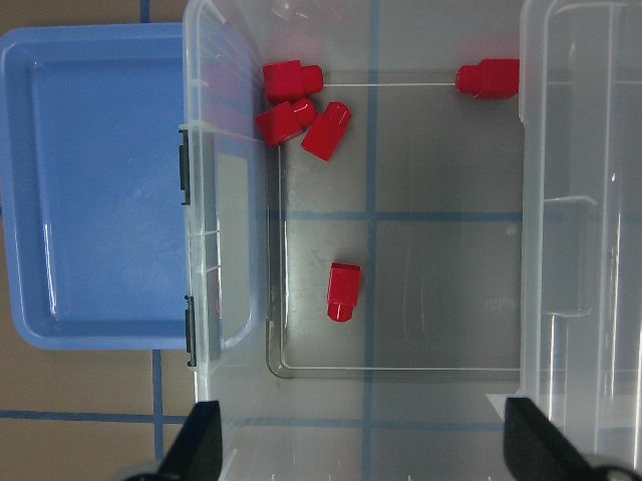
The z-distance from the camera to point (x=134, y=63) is 48 cm.
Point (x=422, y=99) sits 48 cm from the camera.
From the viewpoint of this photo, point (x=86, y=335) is 50 cm away.
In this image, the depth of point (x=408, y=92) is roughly 48 cm.
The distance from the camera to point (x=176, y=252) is 50 cm.
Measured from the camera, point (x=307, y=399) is 52 cm away.
